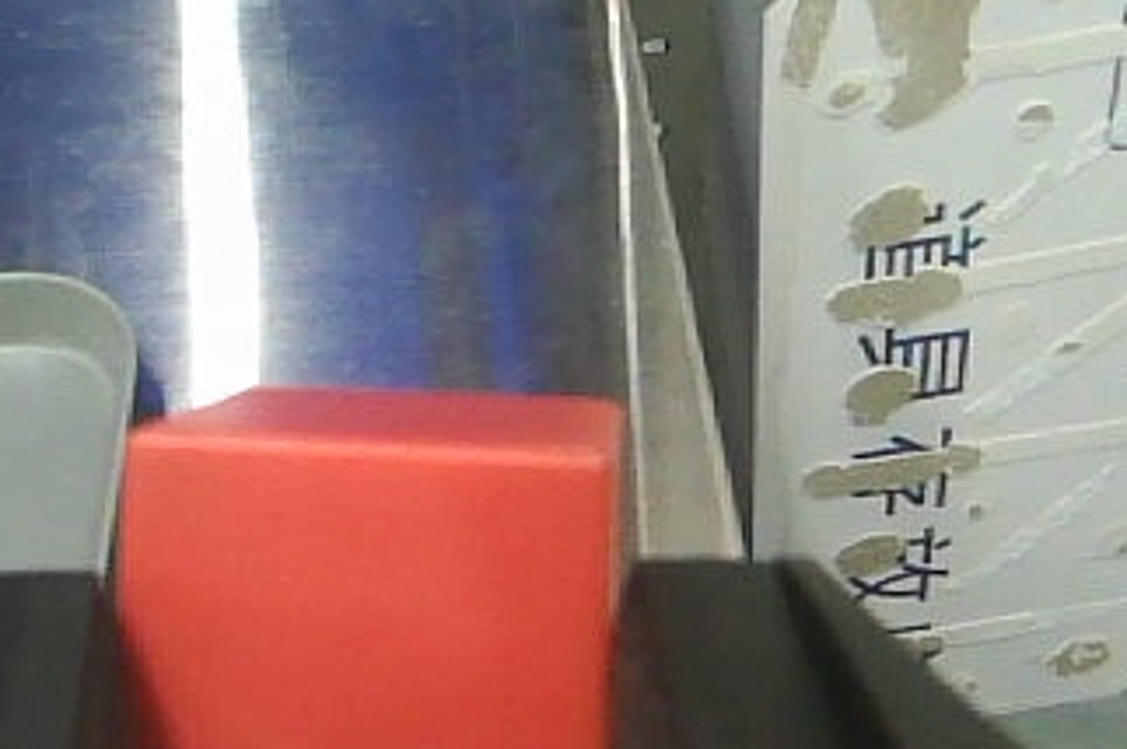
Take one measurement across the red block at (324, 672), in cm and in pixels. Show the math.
True size: about 3.0 cm
Endpoints: (131, 666), (607, 681)
Apparent size = sqrt((607 - 131)^2 + (681 - 666)^2) = 476 px
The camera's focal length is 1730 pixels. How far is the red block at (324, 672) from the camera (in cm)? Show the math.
Depth = focal length * true size / apparent size = 1730 * 3.0 / 476 = 10.9 cm
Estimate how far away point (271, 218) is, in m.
0.455
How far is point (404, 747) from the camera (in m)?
0.108
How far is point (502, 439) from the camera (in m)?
0.108
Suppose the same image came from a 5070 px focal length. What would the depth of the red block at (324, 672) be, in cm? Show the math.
Depth = focal length * true size / apparent size = 5070 * 3.0 / 476 = 32.0 cm
